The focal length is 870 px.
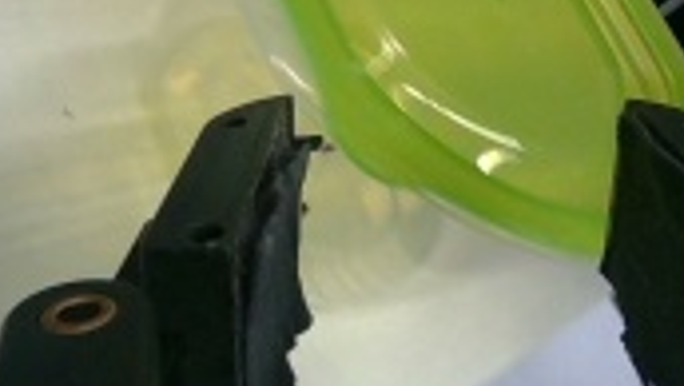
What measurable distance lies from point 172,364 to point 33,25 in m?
0.105

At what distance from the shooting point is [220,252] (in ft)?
0.238

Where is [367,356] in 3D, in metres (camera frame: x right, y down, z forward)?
(0.005, 0.031, 0.169)

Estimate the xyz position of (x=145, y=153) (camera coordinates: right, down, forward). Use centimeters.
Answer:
(-3.6, -0.8, 16.1)

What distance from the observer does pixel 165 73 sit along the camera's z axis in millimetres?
174

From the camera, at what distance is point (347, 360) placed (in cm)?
16.5

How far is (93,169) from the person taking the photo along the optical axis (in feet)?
0.503

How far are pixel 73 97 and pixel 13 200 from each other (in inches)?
0.98

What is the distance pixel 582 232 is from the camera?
4.66 inches

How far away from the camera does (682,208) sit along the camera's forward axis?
83 millimetres

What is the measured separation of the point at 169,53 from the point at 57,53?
0.078 ft

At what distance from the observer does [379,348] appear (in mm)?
171

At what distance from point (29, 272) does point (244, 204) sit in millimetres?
73

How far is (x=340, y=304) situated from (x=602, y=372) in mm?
405

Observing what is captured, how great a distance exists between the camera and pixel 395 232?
18.9 centimetres

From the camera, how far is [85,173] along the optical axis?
0.152m

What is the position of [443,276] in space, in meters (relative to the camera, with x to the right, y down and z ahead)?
(0.023, 0.018, 0.192)
